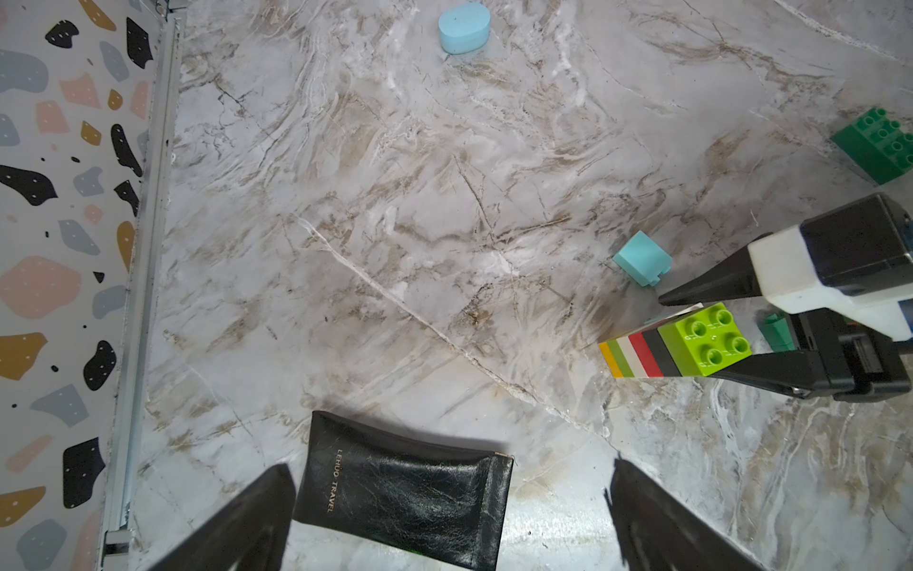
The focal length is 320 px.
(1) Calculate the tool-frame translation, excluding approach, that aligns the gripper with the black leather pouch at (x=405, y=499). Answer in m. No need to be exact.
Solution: Move 0.04m left and 0.17m down.
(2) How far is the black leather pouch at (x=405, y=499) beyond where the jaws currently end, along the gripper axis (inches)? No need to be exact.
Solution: Approximately 4in.
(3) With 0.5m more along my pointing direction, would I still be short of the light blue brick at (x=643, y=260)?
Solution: no
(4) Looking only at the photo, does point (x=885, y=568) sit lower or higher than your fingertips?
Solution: In the photo, point (x=885, y=568) appears lower than the fingertips.
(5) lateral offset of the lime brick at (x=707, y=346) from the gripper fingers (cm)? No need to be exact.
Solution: It's 15cm right.
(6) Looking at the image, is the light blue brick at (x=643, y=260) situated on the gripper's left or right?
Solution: The light blue brick at (x=643, y=260)? right.
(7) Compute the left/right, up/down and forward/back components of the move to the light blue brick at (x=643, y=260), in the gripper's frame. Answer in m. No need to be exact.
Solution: Move the gripper 0.18m right, 0.02m down and 0.23m forward.
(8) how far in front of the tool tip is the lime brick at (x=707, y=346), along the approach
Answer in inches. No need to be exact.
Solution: About 4in.
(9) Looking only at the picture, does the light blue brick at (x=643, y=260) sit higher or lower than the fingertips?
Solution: The light blue brick at (x=643, y=260) is higher in the picture.
